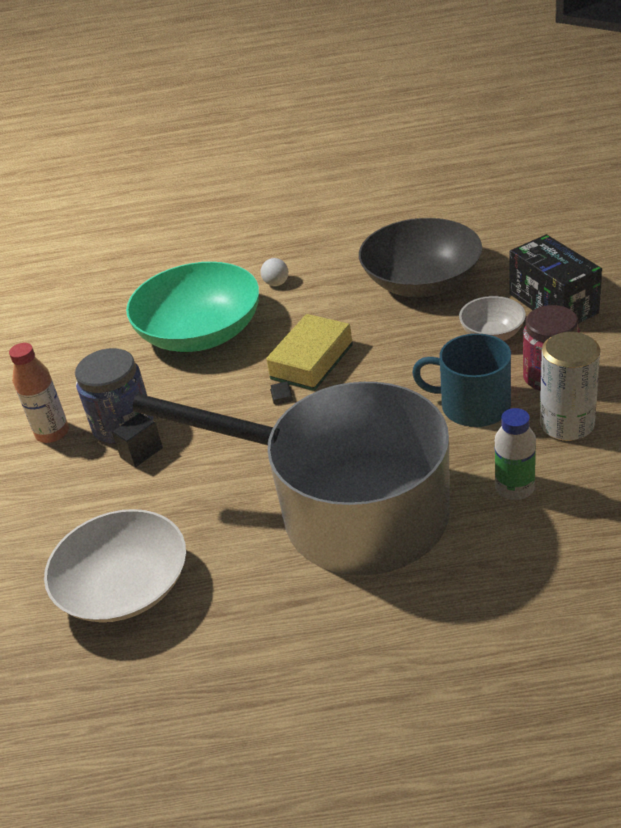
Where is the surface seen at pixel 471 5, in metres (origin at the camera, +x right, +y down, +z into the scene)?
(0.372, -0.947, 2.384)

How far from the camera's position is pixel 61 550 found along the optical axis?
1172 millimetres

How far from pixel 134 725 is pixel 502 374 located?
58.9cm

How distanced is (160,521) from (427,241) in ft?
2.178

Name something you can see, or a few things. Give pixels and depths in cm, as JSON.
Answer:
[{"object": "mug", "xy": [471, 391], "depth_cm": 125.7}, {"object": "bowl", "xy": [420, 255], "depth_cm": 159.0}]

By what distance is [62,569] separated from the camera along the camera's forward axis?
3.823ft

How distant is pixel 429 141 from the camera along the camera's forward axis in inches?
74.55

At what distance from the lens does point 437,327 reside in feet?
4.791

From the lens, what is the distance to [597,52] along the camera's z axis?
210.1 centimetres

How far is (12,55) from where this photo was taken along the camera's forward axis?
251.0cm

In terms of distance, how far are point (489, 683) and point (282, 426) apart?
367mm

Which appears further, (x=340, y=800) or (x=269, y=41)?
(x=269, y=41)

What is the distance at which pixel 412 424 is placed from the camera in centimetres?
121.4

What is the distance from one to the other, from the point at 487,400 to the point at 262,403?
0.305m

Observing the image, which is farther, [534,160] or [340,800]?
[534,160]

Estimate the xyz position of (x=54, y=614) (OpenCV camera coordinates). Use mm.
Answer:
(-285, 223, 1147)

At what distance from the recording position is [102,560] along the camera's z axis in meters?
1.192

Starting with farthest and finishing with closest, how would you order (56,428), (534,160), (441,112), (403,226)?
(441,112) → (534,160) → (403,226) → (56,428)
